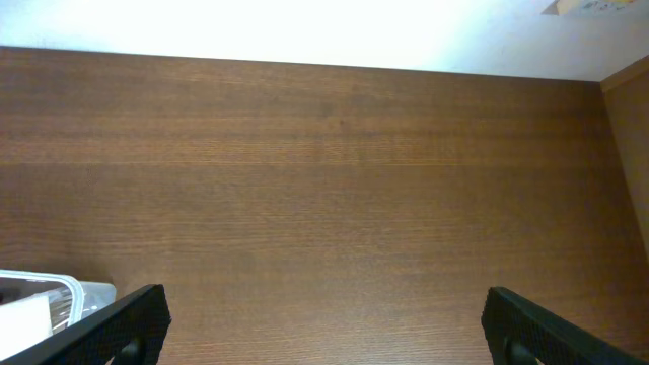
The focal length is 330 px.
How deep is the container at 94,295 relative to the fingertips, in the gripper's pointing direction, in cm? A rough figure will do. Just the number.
16

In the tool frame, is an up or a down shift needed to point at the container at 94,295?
down

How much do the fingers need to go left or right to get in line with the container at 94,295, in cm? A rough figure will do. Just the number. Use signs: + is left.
21

